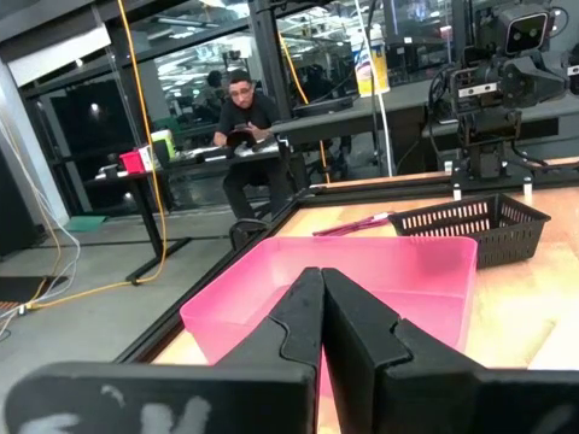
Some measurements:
<question>What's the distance to the surface at (5,362) from the camera position? Use feet.</question>
<answer>6.8 ft.</answer>
<question>does the surface at (156,76) exceed 27 ft in distance from the camera
(yes/no)</question>
<answer>No.</answer>
<question>The surface at (303,44) vs the surface at (41,224): is the first one farther from the camera? (yes/no)</question>
<answer>No.</answer>
<question>I need to know if the surface at (6,274) is closer than 5 ft to the camera. (yes/no)</question>
<answer>No.</answer>
<question>Checking: how far is the surface at (462,87) from my camera right now? Use feet.</question>
<answer>1.7 ft.</answer>
<question>Estimate how far from the lens the surface at (285,105) is. Use feet.</question>
<answer>3.9 ft.</answer>
<question>Measure the surface at (303,44) to the surface at (156,76), straight line. Use feet.</question>
<answer>4.8 ft.</answer>
